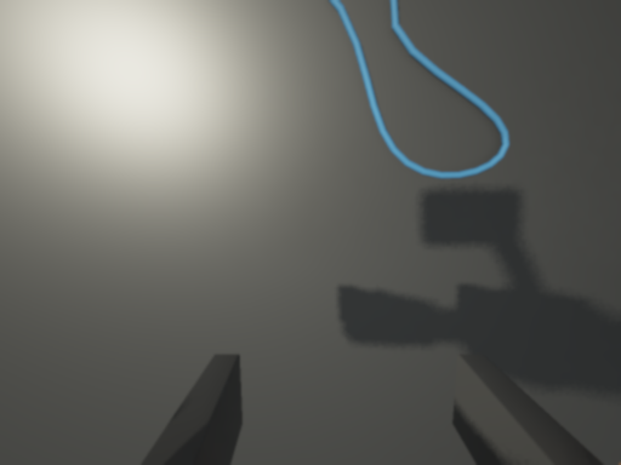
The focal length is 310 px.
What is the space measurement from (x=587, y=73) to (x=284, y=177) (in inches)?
6.63

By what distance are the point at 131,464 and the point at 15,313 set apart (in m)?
0.130

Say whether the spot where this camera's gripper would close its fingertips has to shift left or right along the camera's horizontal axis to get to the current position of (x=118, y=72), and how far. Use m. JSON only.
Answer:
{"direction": "left", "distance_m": 0.103}

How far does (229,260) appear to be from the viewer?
0.180 meters

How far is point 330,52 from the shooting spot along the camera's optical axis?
0.153m

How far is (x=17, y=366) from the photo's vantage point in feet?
0.625

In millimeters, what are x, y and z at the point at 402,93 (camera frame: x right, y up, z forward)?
(47, 72, 160)

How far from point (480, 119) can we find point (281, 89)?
4.19 inches

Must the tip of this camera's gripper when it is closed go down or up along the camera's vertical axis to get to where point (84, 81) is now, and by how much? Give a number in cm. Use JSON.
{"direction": "up", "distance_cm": 11.8}

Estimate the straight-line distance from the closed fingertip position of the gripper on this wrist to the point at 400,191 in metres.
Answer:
0.117

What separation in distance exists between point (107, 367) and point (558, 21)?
31.7 cm

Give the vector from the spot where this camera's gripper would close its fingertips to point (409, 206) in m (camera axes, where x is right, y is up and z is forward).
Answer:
(0.046, 0.060, 0.089)

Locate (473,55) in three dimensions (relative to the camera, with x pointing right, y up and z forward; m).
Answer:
(0.082, 0.090, 0.157)

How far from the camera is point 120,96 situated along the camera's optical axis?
0.152 meters

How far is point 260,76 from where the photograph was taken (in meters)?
0.154

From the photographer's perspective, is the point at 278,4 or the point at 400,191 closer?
the point at 278,4

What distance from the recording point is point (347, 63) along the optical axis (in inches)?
6.08

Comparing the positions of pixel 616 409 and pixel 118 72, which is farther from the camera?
pixel 616 409

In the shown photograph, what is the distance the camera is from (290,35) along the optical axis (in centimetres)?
14.9

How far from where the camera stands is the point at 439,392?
21.7cm

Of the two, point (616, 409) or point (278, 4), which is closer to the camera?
point (278, 4)

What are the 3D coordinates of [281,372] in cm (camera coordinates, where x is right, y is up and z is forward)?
(-1.9, -9.2, 20.4)

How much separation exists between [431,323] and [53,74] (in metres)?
0.247

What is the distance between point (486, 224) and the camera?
0.602 feet

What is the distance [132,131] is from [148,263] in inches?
2.82
